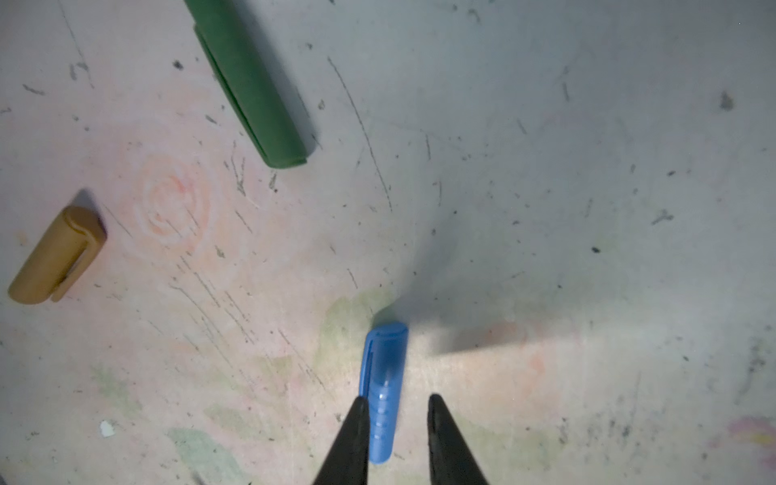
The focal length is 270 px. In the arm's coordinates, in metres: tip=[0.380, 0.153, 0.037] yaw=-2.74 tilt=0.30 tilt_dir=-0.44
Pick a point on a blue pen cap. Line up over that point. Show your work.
Blue pen cap: pixel (384, 361)
Where the gripper would land: (399, 379)
Gap right in the image ~ -0.006 m
Gap up in the image ~ 0.008 m
Image right, in the arm's axes = (cos(yaw), sin(yaw)) = (cos(-2.74), sin(-2.74)) = (-0.920, -0.391)
Image up, in the arm's axes = (-sin(yaw), cos(yaw)) = (0.391, -0.920)
Move = gap right * image right + gap up * image up = -0.006 * (-0.920, -0.391) + 0.008 * (0.391, -0.920) = (0.009, -0.005) m
New position = tip + move = (0.380, 0.153) + (0.009, -0.005) = (0.389, 0.148) m
Distance to move = sqrt(0.009**2 + (-0.005)**2) = 0.010 m
Lined up before the move (within 0.02 m)? 0.010 < 0.02, so yes
